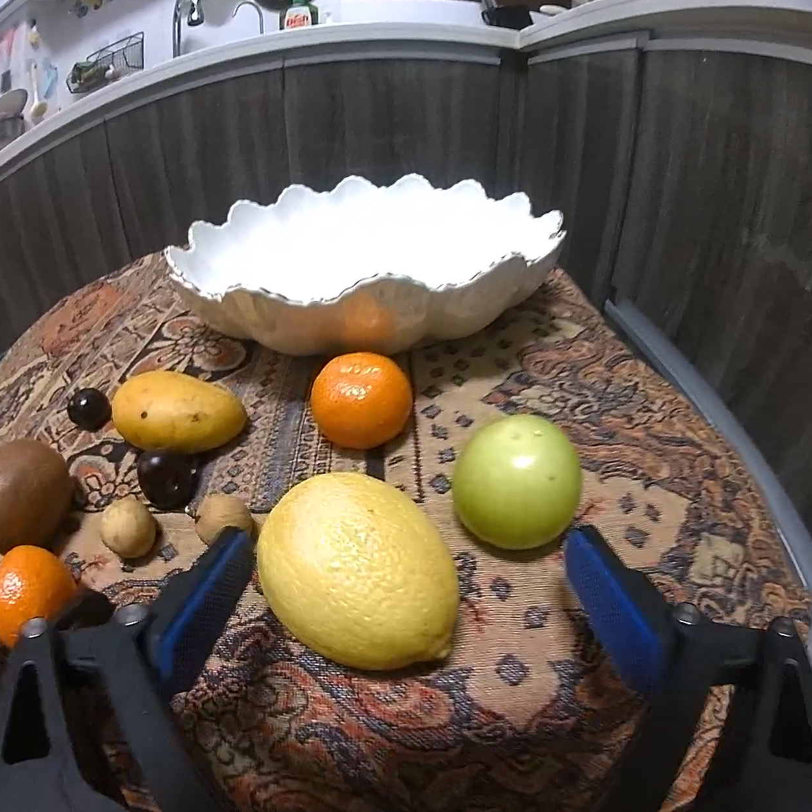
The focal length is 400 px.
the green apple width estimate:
4.5 cm
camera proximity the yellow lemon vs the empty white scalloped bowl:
the yellow lemon
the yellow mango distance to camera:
16.0 cm
